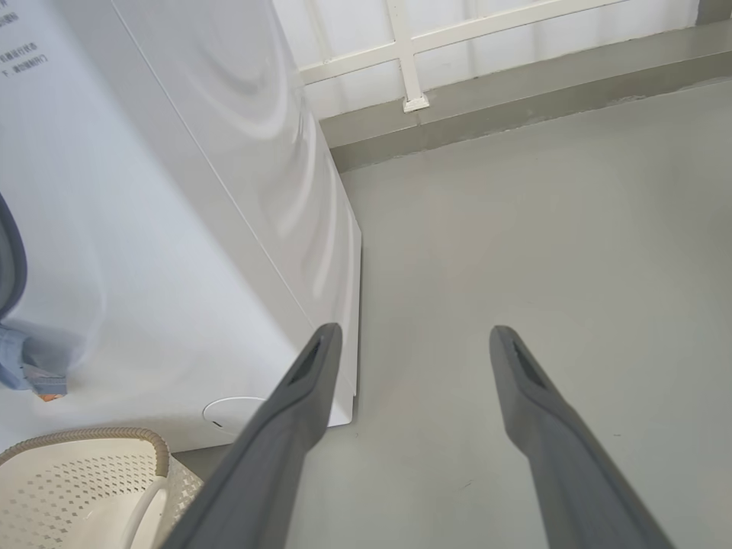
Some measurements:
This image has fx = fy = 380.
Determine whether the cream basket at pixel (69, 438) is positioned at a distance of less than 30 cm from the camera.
no
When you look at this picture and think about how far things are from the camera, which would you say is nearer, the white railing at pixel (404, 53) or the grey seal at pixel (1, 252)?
grey seal
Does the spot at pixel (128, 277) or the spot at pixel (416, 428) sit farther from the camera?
spot at pixel (416, 428)
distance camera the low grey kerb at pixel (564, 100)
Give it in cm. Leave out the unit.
82.6
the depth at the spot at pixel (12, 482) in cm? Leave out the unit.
45.2
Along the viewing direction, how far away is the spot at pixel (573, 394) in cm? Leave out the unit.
38.9
